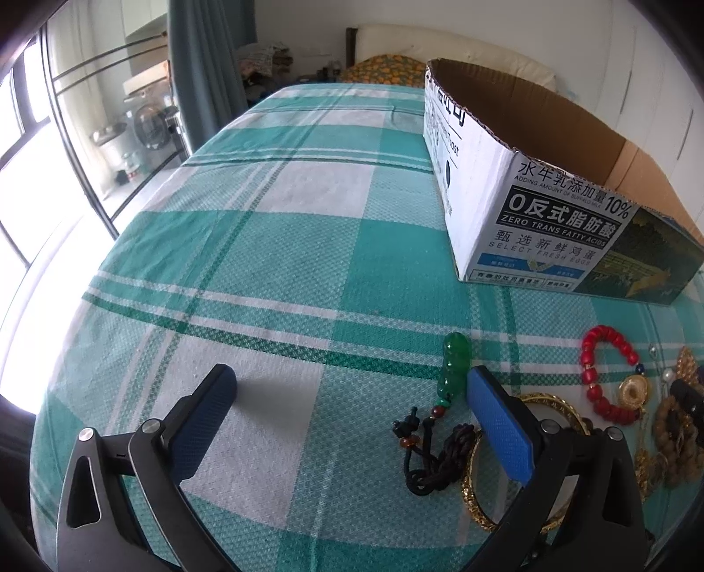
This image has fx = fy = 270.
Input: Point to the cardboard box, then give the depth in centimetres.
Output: 541,211, 9.4 centimeters
